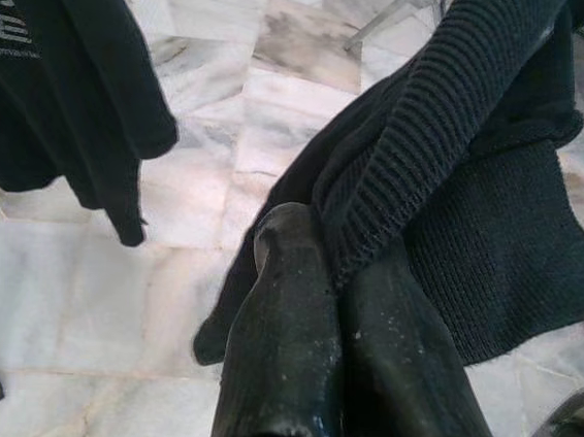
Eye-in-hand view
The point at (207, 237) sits 852 millimeters from the camera.
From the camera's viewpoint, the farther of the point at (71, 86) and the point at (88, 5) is the point at (71, 86).
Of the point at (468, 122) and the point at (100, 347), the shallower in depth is the point at (468, 122).
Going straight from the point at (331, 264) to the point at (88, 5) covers 329 millimeters.
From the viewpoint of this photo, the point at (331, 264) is 67 millimeters away.
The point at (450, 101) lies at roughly 65 millimeters from the camera.
